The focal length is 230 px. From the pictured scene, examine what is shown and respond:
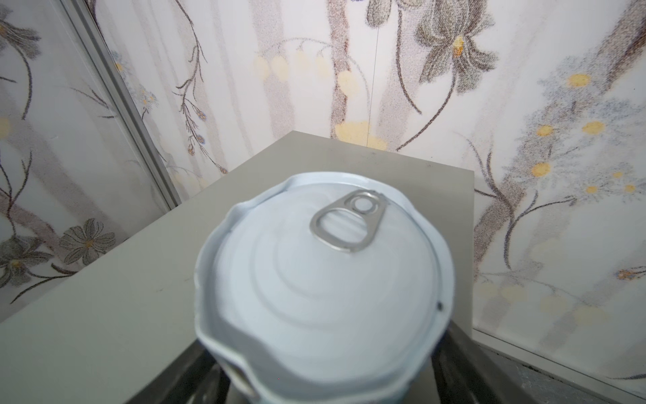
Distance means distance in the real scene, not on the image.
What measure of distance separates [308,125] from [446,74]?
220 mm

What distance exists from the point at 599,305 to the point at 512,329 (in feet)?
0.449

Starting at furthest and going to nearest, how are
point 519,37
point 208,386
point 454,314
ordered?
point 519,37
point 454,314
point 208,386

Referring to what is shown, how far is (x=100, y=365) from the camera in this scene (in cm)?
10.0

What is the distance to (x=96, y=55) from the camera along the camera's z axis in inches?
19.08

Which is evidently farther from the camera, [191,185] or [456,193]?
[191,185]

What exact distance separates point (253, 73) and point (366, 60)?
0.201 m

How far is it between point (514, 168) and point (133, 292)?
40.7 centimetres

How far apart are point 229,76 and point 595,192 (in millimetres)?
569

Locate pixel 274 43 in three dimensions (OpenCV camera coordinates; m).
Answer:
(-0.090, -0.218, 0.354)

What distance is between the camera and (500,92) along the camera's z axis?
0.273 metres

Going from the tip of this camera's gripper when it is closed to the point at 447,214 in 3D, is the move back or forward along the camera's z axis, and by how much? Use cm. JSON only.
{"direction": "forward", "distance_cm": 8.1}

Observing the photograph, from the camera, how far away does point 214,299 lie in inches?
3.18

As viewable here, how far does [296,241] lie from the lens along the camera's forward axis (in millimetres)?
99

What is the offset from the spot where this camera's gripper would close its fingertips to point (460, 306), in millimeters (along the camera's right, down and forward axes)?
(70, 6, 28)

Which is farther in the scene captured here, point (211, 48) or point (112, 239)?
point (112, 239)

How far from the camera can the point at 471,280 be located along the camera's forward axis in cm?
13.4

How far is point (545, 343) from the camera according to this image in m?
0.420

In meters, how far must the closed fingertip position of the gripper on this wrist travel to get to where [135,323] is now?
0.099

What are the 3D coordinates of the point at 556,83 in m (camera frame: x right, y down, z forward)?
(0.245, -0.113, 0.249)

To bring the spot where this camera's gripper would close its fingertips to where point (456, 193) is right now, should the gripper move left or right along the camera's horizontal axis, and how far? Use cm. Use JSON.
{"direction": "right", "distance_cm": 10.6}

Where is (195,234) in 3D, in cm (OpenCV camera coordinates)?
(-9.4, 2.6, 15.7)

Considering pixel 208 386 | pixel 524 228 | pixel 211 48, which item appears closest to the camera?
pixel 208 386

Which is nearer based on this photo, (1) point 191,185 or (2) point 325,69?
(2) point 325,69

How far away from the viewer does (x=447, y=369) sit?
0.274 feet

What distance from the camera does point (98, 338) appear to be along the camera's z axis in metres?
0.108

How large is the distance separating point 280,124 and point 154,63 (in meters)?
0.305
